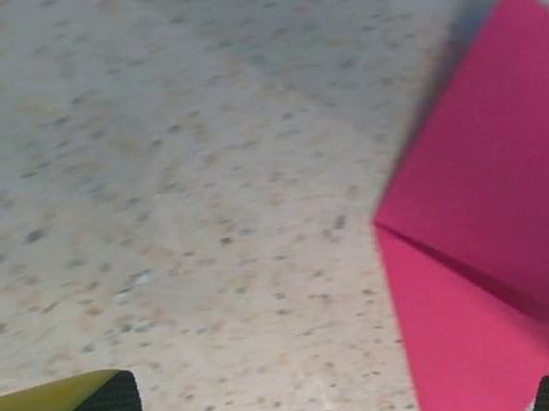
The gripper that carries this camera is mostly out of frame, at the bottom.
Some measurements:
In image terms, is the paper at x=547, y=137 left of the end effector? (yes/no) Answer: no
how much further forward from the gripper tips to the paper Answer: Measured along the approach axis, the fingertips are short of the paper by 0.114 meters.
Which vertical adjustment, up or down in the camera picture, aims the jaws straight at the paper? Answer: From the wrist cam's viewpoint, getting the tool on the paper means going up.
